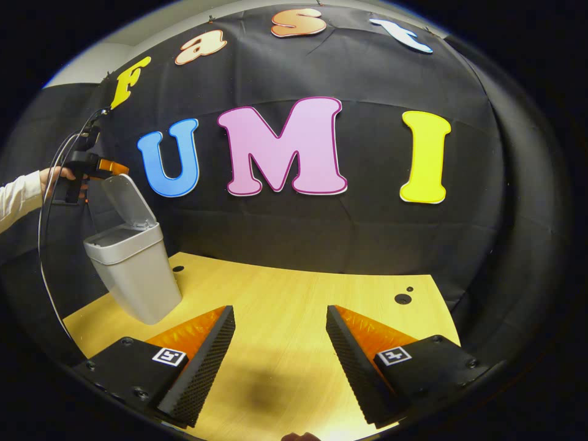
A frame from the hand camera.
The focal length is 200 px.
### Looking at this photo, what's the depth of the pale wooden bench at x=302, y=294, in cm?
57.4 cm.

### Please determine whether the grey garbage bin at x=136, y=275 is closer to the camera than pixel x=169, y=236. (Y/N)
Y.

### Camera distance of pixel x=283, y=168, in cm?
53.8 cm.

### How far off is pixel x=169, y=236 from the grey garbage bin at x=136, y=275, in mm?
406 mm.

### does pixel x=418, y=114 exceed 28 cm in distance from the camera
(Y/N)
Y.

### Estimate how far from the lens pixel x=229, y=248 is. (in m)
0.723 m.

